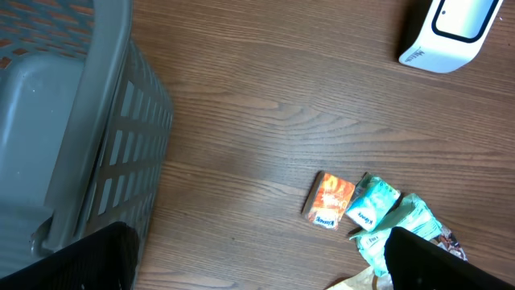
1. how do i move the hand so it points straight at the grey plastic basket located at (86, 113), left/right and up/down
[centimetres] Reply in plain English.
Along its own axes, the gripper should go toward the grey plastic basket by 7.6 cm left and 3.4 cm up.
